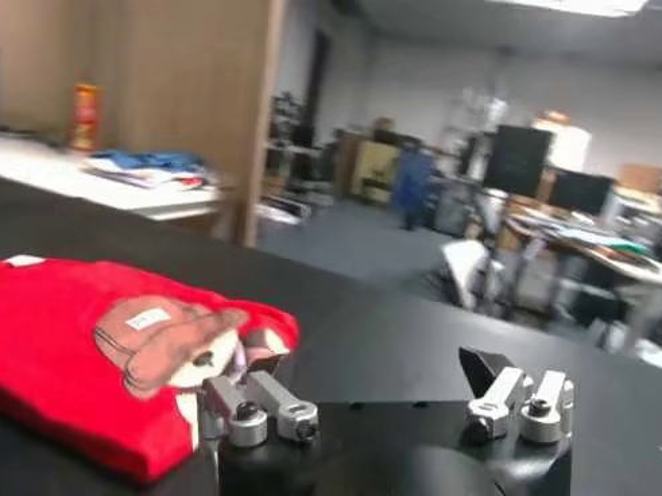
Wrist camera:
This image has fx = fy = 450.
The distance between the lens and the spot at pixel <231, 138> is 1.614 m.
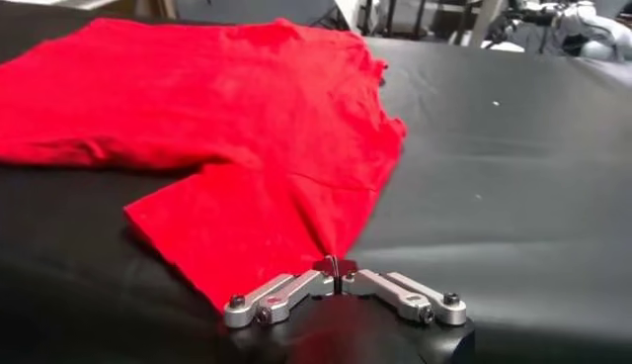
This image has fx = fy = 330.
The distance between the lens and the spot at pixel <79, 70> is 0.404 m.
